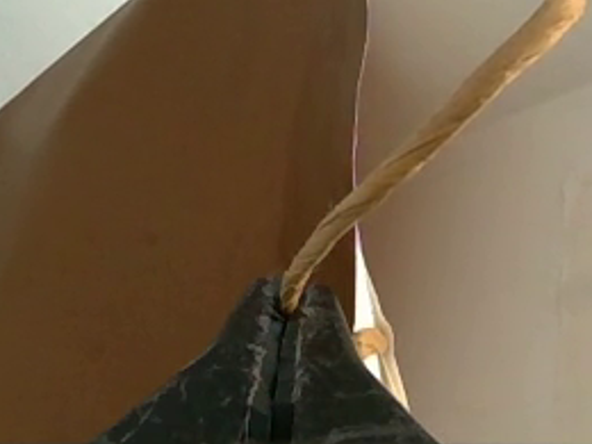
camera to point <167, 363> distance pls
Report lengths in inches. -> 6.9 in.
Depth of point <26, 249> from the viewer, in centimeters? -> 25.6 cm.
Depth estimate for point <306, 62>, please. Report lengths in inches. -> 7.4 in.
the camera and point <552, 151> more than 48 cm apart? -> No.
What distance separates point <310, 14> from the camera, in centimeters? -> 19.6 cm.
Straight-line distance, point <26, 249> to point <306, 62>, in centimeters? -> 11.2 cm.
